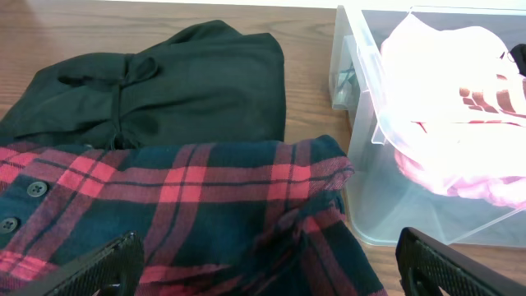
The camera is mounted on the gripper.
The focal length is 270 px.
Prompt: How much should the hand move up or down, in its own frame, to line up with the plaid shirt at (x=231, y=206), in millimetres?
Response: down by 42 millimetres

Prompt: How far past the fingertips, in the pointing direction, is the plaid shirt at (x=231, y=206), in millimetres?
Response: approximately 73 millimetres

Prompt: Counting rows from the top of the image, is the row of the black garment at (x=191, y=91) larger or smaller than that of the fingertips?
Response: smaller

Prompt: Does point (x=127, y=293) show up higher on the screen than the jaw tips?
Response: no

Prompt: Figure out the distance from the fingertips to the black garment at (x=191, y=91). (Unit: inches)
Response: approximately 8.1 inches

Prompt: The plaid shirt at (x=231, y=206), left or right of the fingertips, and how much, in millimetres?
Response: left by 22 millimetres

